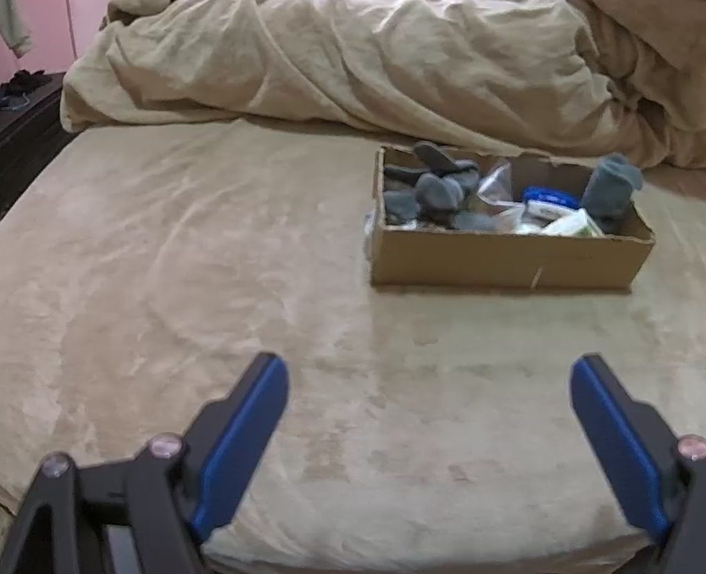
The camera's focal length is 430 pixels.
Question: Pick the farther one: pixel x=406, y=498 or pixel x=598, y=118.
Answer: Pixel x=598, y=118

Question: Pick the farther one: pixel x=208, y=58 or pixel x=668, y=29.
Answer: Pixel x=208, y=58

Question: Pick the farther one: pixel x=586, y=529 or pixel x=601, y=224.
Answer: Pixel x=601, y=224

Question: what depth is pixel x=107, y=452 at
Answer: Roughly 26.6 centimetres

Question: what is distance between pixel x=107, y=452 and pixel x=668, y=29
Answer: Roughly 72.2 centimetres

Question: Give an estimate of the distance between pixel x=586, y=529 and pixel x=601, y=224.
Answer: Roughly 27.6 centimetres

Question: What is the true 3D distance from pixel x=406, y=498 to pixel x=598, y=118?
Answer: Roughly 51.8 centimetres

